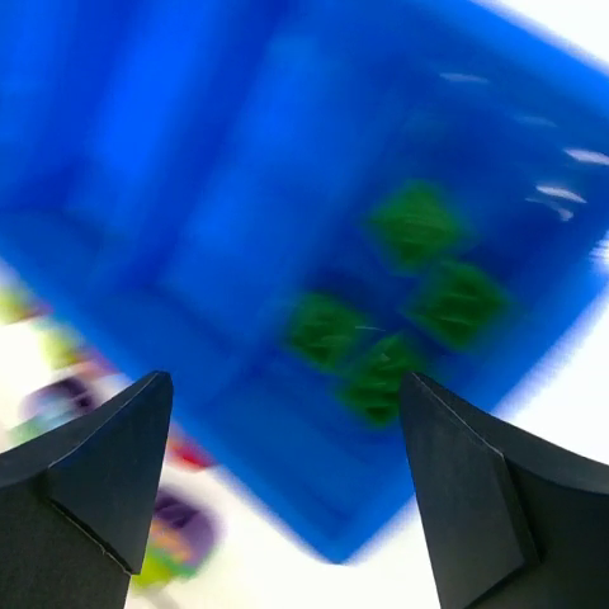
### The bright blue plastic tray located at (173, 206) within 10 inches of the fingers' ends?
yes

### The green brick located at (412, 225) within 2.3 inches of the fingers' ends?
no

